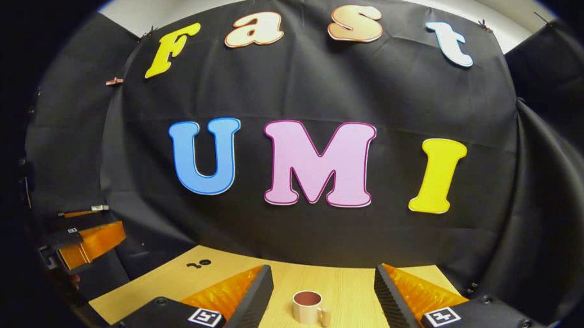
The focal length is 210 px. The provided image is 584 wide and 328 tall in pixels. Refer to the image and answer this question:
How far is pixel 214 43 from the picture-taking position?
655 mm

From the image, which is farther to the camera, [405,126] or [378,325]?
[405,126]

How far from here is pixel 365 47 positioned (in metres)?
0.581

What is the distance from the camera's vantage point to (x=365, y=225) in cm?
65.0

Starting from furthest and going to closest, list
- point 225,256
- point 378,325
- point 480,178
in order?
point 225,256 → point 480,178 → point 378,325

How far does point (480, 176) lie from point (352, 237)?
0.570 m

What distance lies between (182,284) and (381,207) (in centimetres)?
79.3

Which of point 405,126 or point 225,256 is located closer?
point 405,126

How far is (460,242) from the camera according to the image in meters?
0.570

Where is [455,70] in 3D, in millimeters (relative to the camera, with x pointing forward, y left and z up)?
(516, -594, 426)

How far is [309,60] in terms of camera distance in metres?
0.616

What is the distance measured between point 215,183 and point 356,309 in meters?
0.673

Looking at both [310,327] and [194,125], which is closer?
[310,327]

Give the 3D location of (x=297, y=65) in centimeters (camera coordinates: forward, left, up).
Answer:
(62.5, -0.8, 37.7)

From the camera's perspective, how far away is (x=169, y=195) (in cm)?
76.4

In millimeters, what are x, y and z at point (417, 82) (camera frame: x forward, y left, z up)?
(558, -413, 328)

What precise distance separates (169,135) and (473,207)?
1.216 metres

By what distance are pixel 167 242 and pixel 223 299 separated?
93.0cm

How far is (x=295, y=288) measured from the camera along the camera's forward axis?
0.590 meters

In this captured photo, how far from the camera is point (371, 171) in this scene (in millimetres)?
624

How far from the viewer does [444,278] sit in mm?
506

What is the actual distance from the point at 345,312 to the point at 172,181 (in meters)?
0.821

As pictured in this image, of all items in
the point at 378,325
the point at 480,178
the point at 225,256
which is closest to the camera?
the point at 378,325
